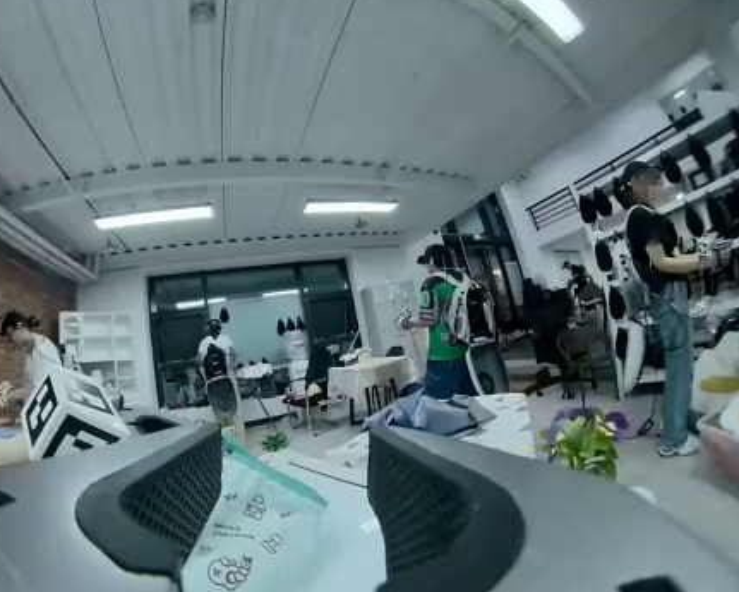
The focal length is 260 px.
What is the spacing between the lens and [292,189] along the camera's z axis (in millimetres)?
2828

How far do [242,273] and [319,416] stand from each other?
8.216 ft

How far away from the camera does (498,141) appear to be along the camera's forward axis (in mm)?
2847

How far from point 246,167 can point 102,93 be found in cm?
136.8

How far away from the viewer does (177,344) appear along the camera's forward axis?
3.126 meters

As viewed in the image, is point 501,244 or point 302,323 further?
point 501,244

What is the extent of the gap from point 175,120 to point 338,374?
9.529 ft

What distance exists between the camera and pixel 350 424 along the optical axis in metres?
2.950

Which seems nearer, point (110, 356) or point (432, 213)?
point (110, 356)

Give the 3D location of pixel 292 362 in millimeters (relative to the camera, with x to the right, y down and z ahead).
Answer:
(-1088, 981, 3556)

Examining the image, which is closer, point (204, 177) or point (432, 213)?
point (204, 177)

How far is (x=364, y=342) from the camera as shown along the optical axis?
4341mm

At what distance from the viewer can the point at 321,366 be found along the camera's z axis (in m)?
3.219

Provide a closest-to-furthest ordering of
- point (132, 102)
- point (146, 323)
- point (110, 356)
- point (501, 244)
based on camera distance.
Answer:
point (132, 102) < point (110, 356) < point (146, 323) < point (501, 244)

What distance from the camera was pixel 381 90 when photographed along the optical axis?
1808 millimetres

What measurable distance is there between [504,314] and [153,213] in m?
6.569

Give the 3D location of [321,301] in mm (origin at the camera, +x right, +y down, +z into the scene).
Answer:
(-781, 86, 4214)

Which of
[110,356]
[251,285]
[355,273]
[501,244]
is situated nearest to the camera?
[110,356]

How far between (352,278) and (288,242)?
1.226 m

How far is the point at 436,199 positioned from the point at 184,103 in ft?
11.631

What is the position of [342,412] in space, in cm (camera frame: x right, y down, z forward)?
(-33.3, 164.6, 347.6)

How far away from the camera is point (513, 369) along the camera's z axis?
324.0 centimetres

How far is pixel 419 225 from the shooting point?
4.874 m
